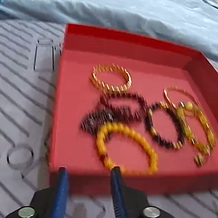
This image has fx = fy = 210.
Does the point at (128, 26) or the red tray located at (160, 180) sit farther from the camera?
point at (128, 26)
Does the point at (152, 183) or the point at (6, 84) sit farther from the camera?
point at (6, 84)
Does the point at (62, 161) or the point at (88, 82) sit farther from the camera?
point at (88, 82)
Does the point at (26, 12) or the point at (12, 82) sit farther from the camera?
point at (26, 12)
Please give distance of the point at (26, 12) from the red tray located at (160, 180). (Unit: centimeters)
44.0
